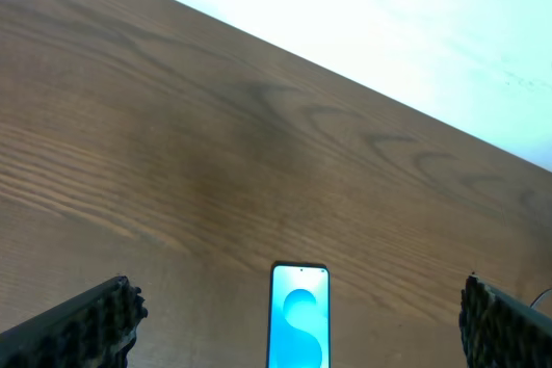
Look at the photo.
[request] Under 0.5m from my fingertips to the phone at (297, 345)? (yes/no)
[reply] yes
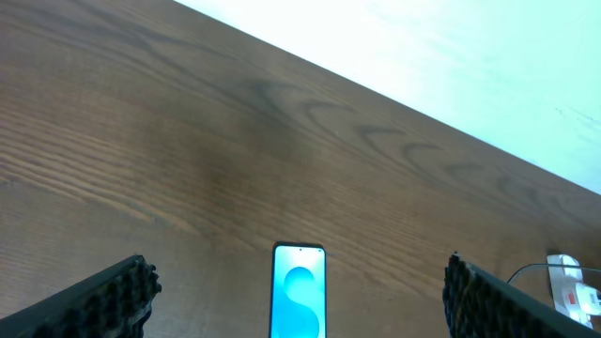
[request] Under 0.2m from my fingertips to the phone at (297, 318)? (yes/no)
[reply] no
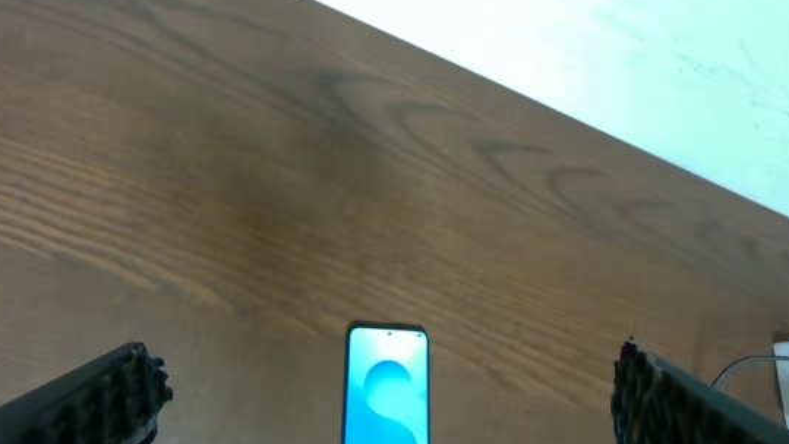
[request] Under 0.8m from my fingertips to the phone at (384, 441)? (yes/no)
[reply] yes
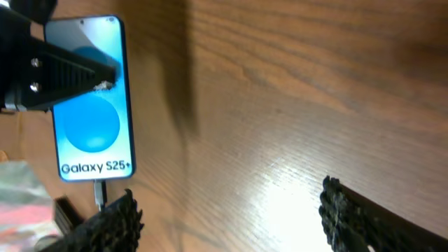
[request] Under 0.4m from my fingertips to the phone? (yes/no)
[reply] yes
